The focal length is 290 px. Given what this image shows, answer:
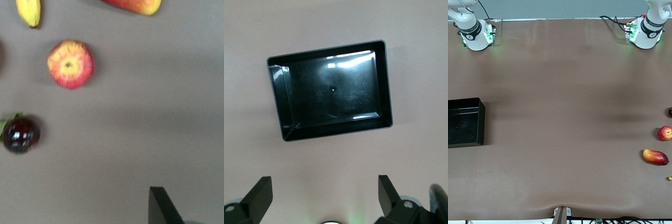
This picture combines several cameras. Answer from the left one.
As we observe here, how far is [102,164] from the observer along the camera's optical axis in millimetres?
515

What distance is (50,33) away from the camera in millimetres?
447

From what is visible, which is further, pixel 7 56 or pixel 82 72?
pixel 7 56

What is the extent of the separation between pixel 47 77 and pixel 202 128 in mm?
273

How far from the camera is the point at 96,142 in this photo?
0.503 meters

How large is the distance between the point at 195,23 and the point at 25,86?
288 mm

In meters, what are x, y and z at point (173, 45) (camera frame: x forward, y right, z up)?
(0.469, 0.097, 0.106)

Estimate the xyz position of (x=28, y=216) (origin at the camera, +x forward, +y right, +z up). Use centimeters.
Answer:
(53.3, -15.2, -19.2)

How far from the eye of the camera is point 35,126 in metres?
0.459

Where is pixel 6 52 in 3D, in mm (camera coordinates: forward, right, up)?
(449, -170, 96)

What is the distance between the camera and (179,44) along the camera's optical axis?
0.469 meters

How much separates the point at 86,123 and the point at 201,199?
0.822 feet

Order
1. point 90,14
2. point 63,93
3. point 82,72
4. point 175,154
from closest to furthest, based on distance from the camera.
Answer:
1. point 82,72
2. point 90,14
3. point 63,93
4. point 175,154

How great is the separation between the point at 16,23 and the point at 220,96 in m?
0.353

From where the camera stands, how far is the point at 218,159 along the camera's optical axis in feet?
1.738

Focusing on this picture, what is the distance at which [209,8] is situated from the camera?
1.502 ft

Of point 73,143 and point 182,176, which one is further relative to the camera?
point 182,176

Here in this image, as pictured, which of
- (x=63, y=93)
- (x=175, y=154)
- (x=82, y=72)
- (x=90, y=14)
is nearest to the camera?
(x=82, y=72)

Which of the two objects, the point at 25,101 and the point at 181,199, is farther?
the point at 181,199

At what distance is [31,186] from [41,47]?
247 millimetres

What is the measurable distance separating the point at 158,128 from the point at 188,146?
0.207ft

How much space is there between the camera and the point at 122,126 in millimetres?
499

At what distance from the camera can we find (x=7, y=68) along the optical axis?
17.94 inches
